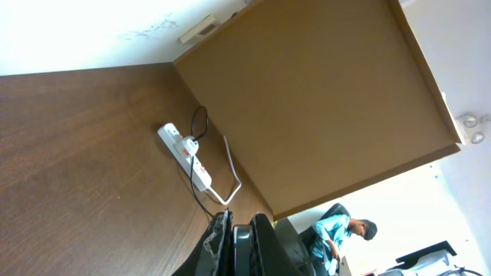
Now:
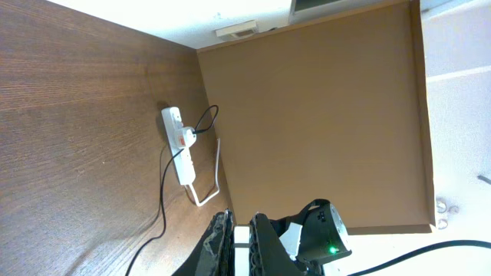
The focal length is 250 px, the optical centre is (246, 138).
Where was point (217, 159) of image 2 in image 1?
[229, 155]
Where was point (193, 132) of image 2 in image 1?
[193, 139]
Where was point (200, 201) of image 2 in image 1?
[225, 199]
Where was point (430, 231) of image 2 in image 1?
[458, 149]
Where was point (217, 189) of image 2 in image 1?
[239, 183]
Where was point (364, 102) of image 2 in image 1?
[348, 49]
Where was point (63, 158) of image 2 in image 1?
[80, 206]
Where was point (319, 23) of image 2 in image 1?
out of view
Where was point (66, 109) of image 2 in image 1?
[66, 163]
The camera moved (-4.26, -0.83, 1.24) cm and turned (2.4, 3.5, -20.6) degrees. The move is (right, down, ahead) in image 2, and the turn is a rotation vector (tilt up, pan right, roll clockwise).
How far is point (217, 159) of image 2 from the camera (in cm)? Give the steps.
In image 1: (229, 155)
Lens distortion: small
With the camera's turn undone = (229, 155) rotated by (-2.4, -3.5, 20.6) degrees = (207, 156)
Disparity in x = 207 − 217 = -10 px
Pixels from centre = 207 − 246 = -39 px
Depth = (focal length × move right − pixels from centre × move ahead) ÷ disparity = (250 × (-4.26) − (-39) × 1.24) ÷ (-10) = (-1065 − (-48.36)) ÷ (-10) = -1016.64 ÷ (-10) = 101.7 cm
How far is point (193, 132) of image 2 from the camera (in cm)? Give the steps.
In image 1: (193, 139)
Lens distortion: small
With the camera's turn undone = (193, 139) rotated by (-2.4, -3.5, 20.6) degrees = (178, 128)
Disparity in x = 178 − 193 = -15 px
Pixels from centre = 178 − 246 = -68 px
Depth = (focal length × move right − pixels from centre × move ahead) ÷ disparity = (250 × (-4.26) − (-68) × 1.24) ÷ (-15) = (-1065 − (-84.32)) ÷ (-15) = -980.68 ÷ (-15) = 65.4 cm
